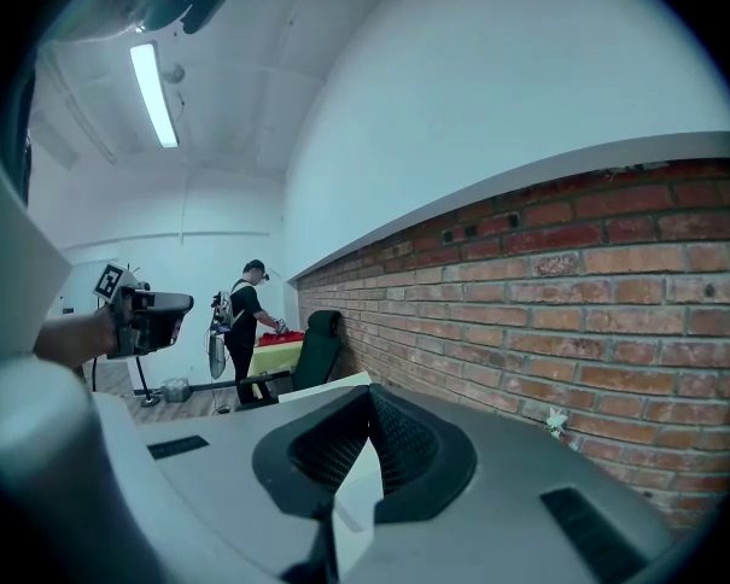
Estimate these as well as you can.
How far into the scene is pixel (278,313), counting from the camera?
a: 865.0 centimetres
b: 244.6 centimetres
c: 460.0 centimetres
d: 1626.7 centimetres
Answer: b
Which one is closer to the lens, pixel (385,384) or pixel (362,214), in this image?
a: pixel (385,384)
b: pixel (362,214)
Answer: b
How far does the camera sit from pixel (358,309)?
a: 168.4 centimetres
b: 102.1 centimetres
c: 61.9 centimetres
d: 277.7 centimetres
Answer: b
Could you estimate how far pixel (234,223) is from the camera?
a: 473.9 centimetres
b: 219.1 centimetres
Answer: b
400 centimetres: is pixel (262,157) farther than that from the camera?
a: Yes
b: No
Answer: b
